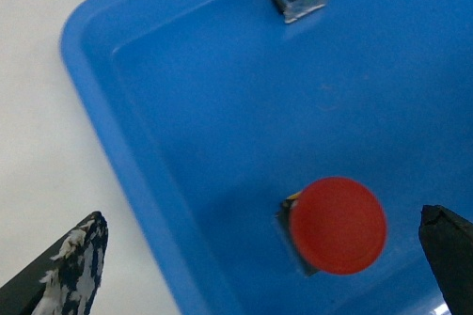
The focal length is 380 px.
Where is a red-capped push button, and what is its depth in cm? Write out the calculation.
Location: (338, 226)
Opposite edges: (312, 184), (362, 271)
Size in the image = sqrt((362 - 312)**2 + (271 - 184)**2) = 100 px
True size ~ 3.7 cm
Depth = focal length * true size / size in the image = 380 * 3.7 / 100 = 14.1 cm
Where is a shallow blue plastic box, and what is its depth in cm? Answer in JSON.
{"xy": [161, 176], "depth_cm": 22.7}
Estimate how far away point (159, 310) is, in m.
0.211
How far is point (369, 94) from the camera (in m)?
0.244
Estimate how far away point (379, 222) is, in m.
0.147
